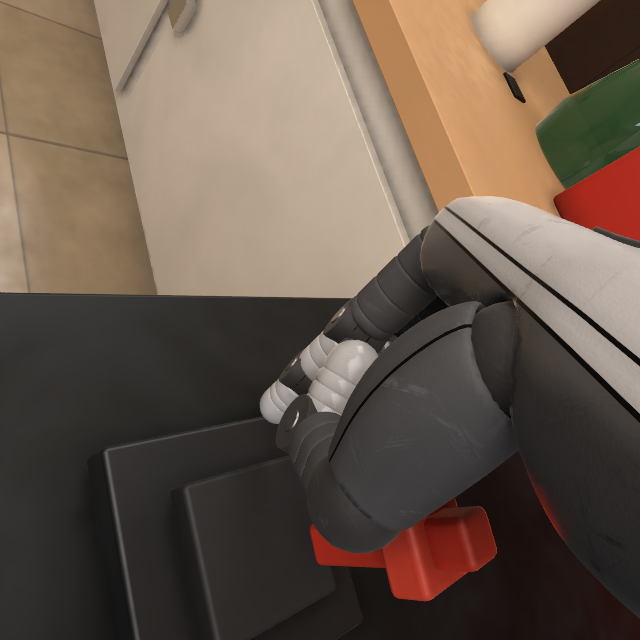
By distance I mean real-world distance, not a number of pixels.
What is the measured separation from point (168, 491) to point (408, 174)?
0.599 m

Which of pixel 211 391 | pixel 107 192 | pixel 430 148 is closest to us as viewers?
pixel 211 391

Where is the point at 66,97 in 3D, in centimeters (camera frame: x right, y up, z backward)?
(-70.2, 61.6, -135.4)

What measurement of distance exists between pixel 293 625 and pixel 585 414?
0.160 meters

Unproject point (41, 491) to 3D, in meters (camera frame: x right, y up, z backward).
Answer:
(-0.091, -0.056, -0.160)

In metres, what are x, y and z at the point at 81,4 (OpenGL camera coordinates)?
(-0.746, 0.986, -1.530)

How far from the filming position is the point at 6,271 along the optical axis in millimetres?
1070

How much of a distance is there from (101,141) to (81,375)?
1.399 m

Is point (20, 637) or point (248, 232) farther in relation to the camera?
point (248, 232)

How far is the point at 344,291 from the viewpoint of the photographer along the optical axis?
2.424 ft

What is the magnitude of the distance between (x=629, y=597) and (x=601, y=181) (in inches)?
31.02

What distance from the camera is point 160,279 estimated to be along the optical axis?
46.01 inches

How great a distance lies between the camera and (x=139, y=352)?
0.202m

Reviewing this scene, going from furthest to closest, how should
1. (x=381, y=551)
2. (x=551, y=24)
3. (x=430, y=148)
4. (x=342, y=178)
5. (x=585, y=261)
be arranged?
(x=551, y=24) > (x=342, y=178) > (x=430, y=148) > (x=381, y=551) > (x=585, y=261)

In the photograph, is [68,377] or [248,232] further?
[248,232]

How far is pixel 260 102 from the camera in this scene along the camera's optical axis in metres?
0.877

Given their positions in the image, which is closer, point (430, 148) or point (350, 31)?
point (430, 148)

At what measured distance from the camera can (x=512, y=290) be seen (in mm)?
85

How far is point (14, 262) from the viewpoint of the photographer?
3.571ft

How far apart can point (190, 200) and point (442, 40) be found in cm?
59.1

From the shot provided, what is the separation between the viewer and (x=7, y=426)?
16.2 centimetres

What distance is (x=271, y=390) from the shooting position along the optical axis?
6.70 inches

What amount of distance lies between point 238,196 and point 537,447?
0.917 meters
